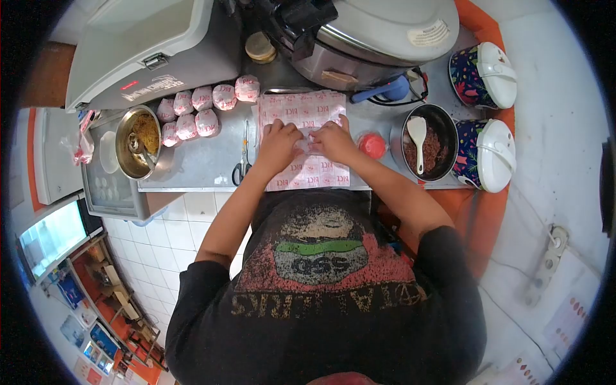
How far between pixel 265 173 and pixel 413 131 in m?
0.497

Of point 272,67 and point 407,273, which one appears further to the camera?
point 272,67

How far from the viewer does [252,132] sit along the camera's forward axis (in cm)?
57.2

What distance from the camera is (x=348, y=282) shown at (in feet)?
0.701

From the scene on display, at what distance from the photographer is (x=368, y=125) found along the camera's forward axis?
1.975ft

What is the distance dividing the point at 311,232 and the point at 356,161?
20.4cm

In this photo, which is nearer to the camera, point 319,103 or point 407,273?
point 407,273

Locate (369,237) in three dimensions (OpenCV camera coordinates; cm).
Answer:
(9.3, 8.2, 31.2)

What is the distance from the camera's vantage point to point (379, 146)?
559 mm

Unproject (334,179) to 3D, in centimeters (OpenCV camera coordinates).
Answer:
(6.4, -2.4, 59.8)

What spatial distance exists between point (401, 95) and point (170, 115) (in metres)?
0.767

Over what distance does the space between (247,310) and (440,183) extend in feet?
2.502

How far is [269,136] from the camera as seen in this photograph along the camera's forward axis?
17.50 inches

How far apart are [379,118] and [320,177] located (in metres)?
0.279

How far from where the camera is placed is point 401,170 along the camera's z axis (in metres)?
0.634

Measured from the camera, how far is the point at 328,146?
1.461 ft

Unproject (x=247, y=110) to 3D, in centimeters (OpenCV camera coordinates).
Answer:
(-20.3, -23.7, 55.2)

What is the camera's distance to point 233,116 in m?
0.553

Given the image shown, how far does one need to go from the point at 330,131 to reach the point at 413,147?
0.345 metres

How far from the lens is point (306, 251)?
269 mm
